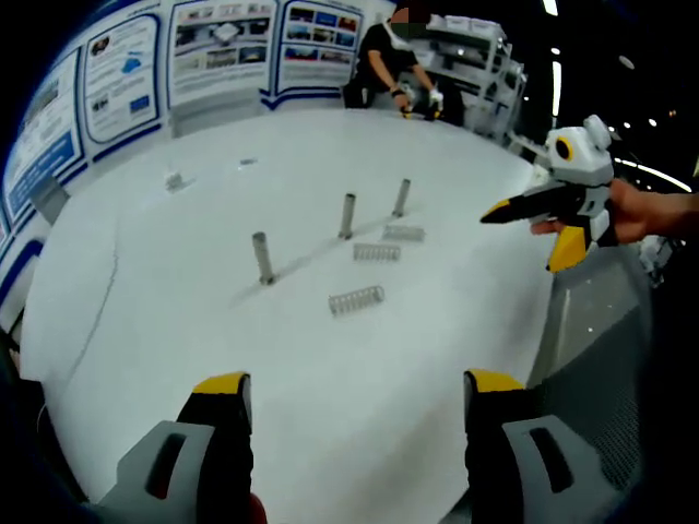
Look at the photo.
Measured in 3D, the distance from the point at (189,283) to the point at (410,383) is 24.2 centimetres.
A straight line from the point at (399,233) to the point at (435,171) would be 31.8 centimetres long.
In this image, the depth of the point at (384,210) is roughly 34.4 centimetres.
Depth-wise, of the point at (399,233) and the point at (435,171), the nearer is the point at (399,233).
